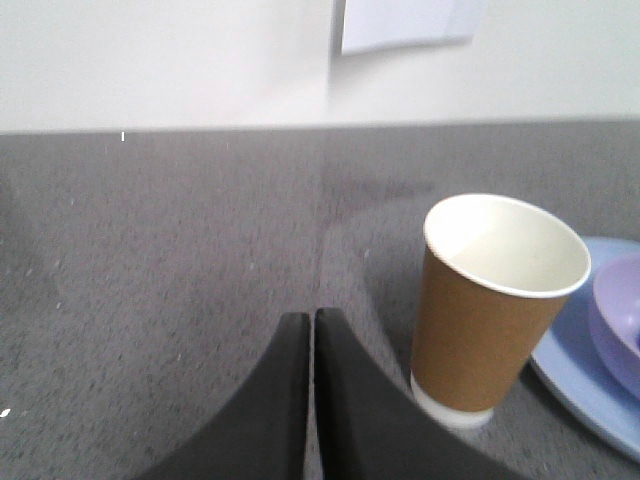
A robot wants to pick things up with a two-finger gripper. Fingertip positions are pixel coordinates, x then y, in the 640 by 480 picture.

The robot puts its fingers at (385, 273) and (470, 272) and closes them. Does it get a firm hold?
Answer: Yes

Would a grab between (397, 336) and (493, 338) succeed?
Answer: No

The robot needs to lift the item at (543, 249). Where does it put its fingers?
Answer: [[403, 289], [576, 332]]

